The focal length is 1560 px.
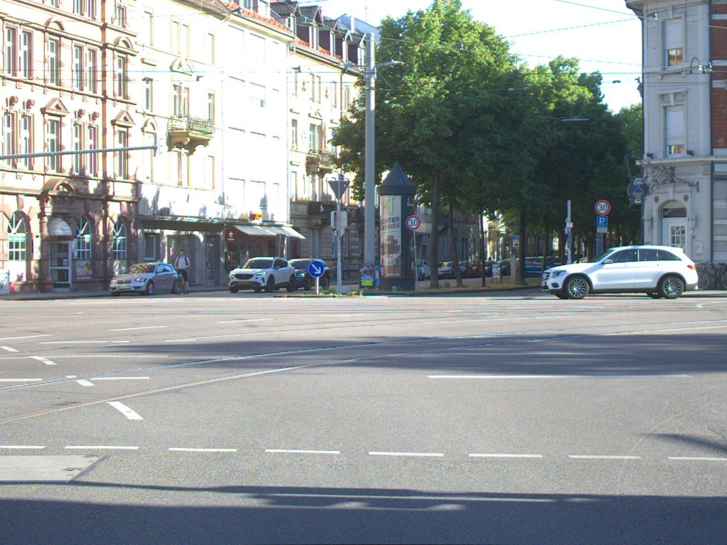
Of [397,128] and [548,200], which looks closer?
[397,128]

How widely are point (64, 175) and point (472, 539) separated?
6218 centimetres

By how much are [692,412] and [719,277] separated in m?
33.5

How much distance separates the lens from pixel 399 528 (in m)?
8.19

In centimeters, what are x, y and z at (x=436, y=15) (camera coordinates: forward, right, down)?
(6837, 322, -1121)

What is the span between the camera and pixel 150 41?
76.7m

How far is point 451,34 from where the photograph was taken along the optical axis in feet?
225

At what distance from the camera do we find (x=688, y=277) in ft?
152

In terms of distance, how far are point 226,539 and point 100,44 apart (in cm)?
6594

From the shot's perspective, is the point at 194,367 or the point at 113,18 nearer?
the point at 194,367

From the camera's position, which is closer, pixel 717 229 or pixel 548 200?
pixel 717 229

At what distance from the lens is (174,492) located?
9.28 metres

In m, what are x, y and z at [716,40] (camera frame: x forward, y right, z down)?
(57.38, 13.03, -8.53)

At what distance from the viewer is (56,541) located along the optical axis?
778 centimetres

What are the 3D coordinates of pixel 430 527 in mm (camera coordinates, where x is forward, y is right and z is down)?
(8294, 357, 1348)

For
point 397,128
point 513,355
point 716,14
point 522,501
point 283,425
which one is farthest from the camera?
point 397,128

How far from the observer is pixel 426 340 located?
23.0m

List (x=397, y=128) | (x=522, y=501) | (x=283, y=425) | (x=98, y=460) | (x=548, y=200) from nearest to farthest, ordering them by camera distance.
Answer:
(x=522, y=501) → (x=98, y=460) → (x=283, y=425) → (x=397, y=128) → (x=548, y=200)

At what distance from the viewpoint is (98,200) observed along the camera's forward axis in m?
71.6

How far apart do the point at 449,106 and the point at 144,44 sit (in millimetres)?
17614

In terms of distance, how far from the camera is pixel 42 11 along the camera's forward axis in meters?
66.7

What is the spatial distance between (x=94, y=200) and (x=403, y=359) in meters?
53.9

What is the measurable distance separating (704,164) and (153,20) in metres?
31.1
